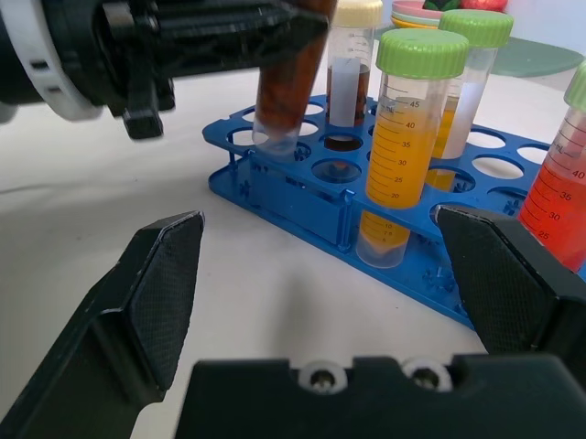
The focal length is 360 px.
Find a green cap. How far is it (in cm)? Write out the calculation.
Position in the image: (414, 54)
Edge pixels: (378, 51), (466, 56)
Apparent span = sqrt((466 - 378)^2 + (56 - 51)^2) = 88 px
Physical span ≈ 3.3 cm
Distance = focal length * physical span / apparent span = 360 * 3.3 / 88 = 13.5 cm
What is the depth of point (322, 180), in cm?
19.3
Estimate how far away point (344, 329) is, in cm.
17.1
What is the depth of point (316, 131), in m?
0.239
